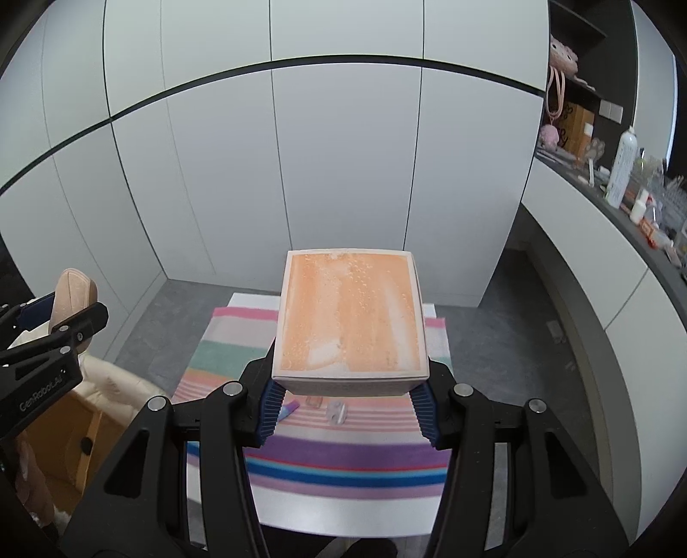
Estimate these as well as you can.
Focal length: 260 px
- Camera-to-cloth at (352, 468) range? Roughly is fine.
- Looks like 14 inches.
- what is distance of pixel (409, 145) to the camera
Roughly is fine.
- It's 30 inches away.
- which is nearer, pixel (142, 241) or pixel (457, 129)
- Pixel (457, 129) is closest.
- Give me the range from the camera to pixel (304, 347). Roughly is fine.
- Estimated at 3 inches.
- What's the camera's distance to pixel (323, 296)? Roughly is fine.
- The camera is 4 inches from pixel (323, 296).
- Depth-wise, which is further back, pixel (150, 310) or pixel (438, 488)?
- Pixel (150, 310), by depth.
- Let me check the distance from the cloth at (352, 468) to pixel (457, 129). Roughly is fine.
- About 37 inches.
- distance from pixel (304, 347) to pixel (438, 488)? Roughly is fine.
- It's about 18 inches.
